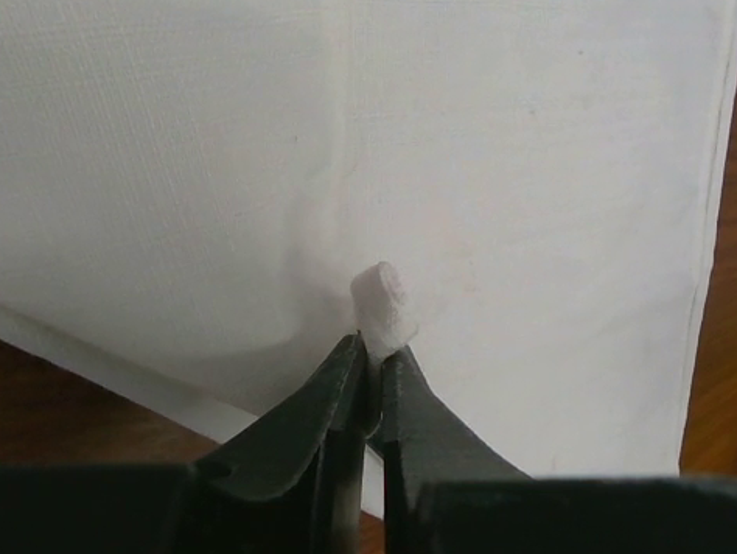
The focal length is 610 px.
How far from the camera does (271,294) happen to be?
0.16 meters

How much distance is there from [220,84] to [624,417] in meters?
0.24

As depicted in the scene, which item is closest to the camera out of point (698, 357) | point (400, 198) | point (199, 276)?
point (199, 276)

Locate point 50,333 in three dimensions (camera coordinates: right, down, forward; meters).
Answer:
(-0.067, 0.012, 0.133)

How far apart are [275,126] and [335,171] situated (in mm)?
21

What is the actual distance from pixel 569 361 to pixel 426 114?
5.06 inches

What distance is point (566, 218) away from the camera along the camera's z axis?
219mm

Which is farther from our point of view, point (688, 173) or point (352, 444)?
point (688, 173)

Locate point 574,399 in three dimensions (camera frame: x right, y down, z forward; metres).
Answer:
(0.088, 0.052, 0.255)

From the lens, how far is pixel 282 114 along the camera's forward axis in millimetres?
147

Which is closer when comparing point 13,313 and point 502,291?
point 13,313

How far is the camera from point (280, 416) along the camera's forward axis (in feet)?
0.32

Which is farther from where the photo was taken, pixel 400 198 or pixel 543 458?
pixel 543 458

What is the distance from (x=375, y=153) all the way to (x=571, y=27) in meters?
0.09

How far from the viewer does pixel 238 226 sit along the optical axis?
0.15 meters

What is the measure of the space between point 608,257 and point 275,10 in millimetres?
166

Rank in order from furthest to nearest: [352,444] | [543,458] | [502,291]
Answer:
[543,458], [502,291], [352,444]

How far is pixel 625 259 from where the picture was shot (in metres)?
0.25

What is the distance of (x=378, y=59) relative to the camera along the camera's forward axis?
0.515 feet

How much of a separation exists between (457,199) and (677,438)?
0.23 m

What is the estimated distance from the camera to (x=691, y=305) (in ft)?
0.96

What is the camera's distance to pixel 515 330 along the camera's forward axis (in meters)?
0.22

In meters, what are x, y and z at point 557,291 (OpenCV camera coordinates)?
(0.072, 0.006, 0.228)
